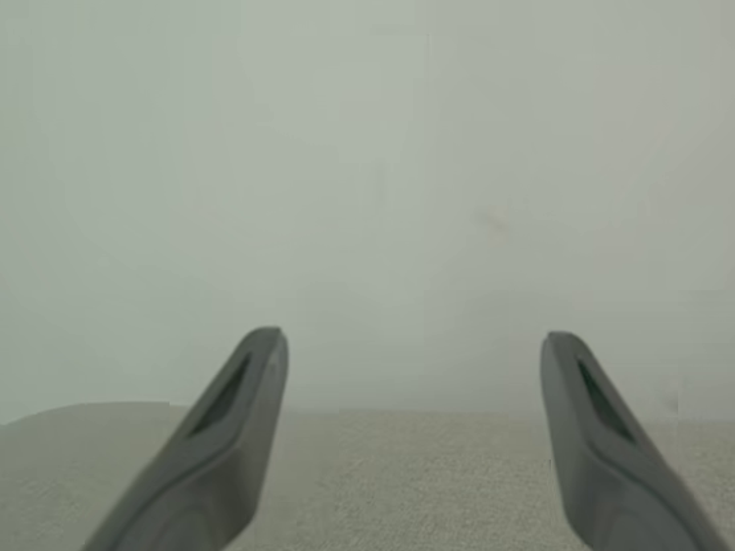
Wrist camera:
Checking the point at (x=646, y=531) against the point at (x=623, y=11), the one with less depth is the point at (x=646, y=531).
The point at (x=31, y=244) is at a depth of 85 centimeters.
From where the picture was taken, the point at (x=452, y=477) is about 32 centimeters away.
Behind the point at (x=673, y=367), at a greater camera distance, sits the point at (x=47, y=21), by 18 centimeters.
The point at (x=623, y=11) and the point at (x=452, y=477) are 33 centimeters apart.
The vector from the point at (x=588, y=245) to the point at (x=31, y=244) has a length of 68 centimeters.
The point at (x=588, y=245) is at a depth of 51 centimeters.
